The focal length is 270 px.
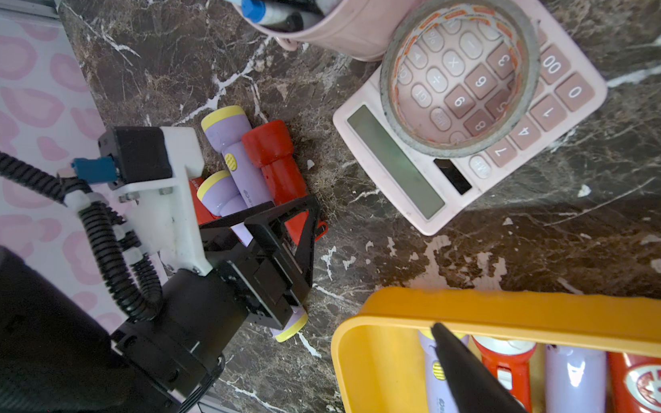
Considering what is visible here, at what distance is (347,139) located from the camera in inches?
9.13

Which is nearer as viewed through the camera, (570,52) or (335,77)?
(570,52)

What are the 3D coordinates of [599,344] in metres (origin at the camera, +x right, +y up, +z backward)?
(0.156, -0.074, -0.152)

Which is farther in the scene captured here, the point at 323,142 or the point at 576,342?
the point at 323,142

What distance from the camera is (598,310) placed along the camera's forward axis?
17.4 cm

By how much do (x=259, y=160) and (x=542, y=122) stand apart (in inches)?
9.12

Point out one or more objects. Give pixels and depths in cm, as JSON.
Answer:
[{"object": "tape roll", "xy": [460, 68], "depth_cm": 17.5}]

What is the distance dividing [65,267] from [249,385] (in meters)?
0.384

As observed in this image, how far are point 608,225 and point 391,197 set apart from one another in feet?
0.501

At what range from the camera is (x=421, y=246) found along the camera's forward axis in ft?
0.813

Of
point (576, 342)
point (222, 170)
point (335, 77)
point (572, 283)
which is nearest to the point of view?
point (576, 342)

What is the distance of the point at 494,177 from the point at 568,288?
10.2 centimetres

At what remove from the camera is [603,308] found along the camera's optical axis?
0.576ft

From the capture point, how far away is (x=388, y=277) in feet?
0.892

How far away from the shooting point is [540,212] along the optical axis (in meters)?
0.200

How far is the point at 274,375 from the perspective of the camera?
42.4cm

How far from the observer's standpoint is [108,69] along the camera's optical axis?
0.425 metres

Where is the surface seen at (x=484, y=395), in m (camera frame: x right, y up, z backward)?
(0.038, -0.044, -0.067)
